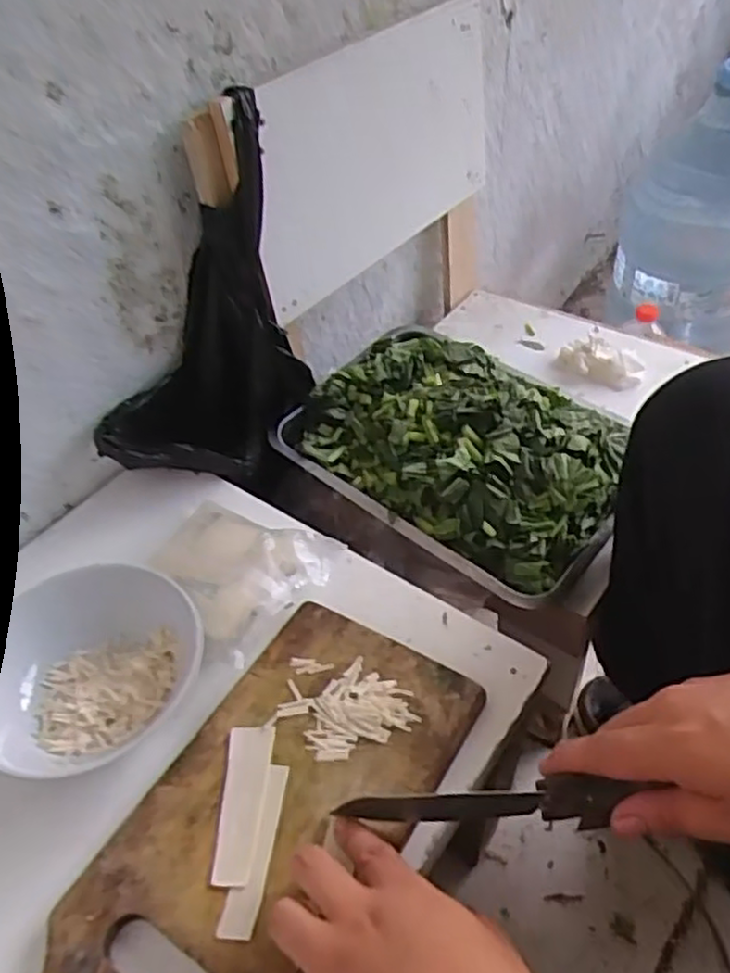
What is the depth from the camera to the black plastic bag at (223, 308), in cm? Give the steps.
Edges: (250, 88), (107, 458)
Physical span across the line of sight ~ 37.0 cm
Span in the image = sqrt((250 - 107)**2 + (458 - 88)**2) = 397 px
Focal length ~ 720 px
Depth = focal length * physical span / span in the image = 720 * 37.0 / 397 = 67.1 cm
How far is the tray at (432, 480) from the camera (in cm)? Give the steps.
Edges: (338, 369), (608, 540)
Physical span across the line of sight ~ 32.0 cm
Span in the image = sqrt((608 - 338)**2 + (540 - 369)**2) = 320 px
Depth = focal length * physical span / span in the image = 720 * 32.0 / 320 = 72.0 cm
